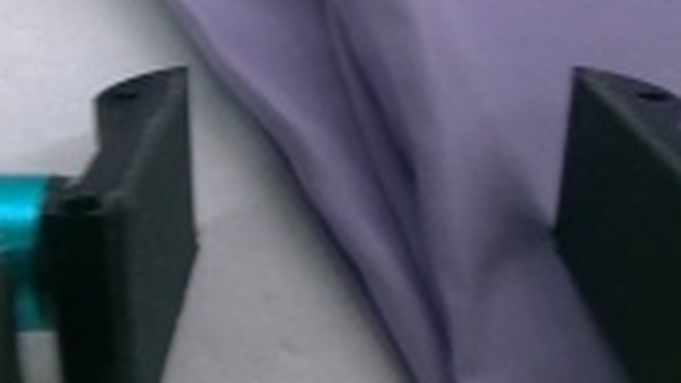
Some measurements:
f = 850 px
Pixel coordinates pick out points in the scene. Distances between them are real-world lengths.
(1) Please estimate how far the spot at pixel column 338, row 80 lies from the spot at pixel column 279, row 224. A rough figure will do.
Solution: About 2 centimeters
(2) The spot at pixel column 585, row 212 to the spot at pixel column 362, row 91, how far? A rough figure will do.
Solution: About 3 centimeters
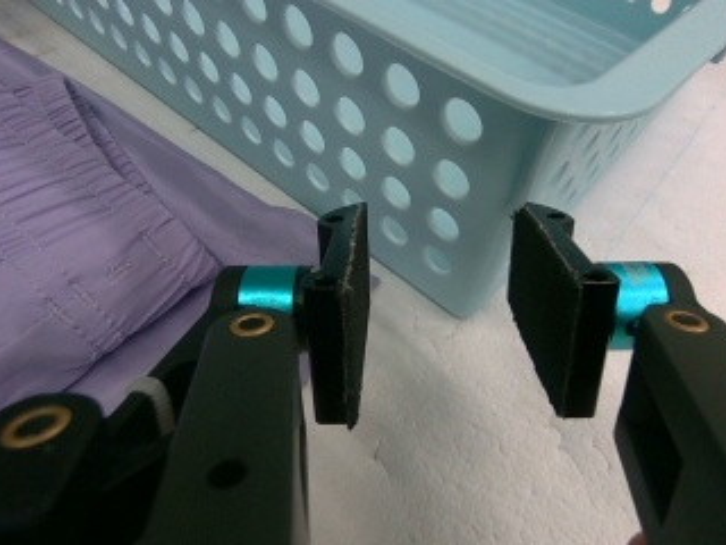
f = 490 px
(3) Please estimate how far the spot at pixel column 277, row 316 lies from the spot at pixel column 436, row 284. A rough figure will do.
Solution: About 7 centimeters
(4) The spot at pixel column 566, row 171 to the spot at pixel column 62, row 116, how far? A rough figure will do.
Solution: About 16 centimeters
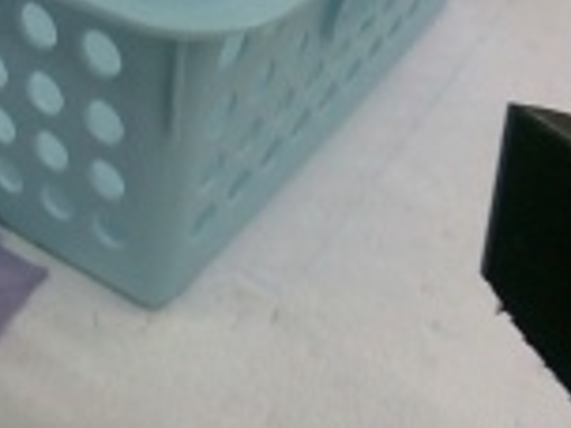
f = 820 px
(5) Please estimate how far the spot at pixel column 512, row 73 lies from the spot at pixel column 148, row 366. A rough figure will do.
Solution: About 17 centimeters
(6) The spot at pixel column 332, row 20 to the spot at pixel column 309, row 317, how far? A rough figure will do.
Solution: About 7 centimeters
